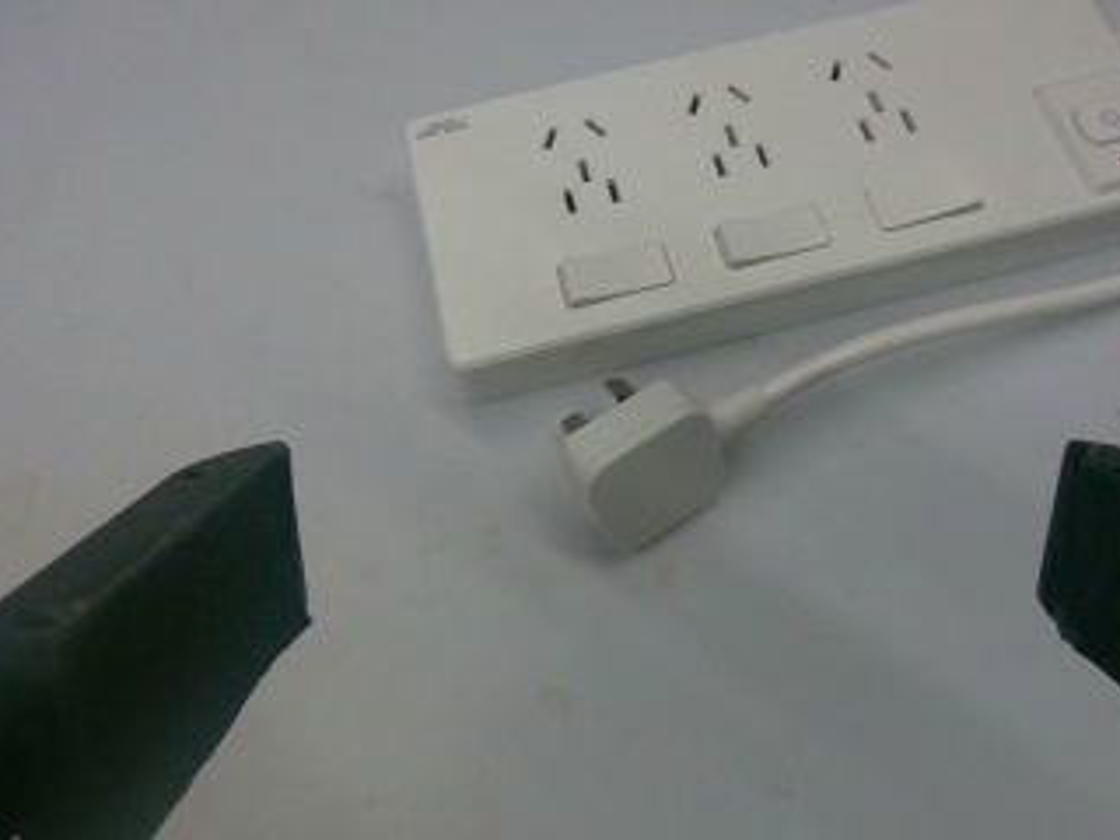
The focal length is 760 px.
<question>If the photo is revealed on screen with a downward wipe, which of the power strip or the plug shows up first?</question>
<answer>the power strip</answer>
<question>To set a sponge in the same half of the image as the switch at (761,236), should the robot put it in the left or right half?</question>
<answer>right</answer>
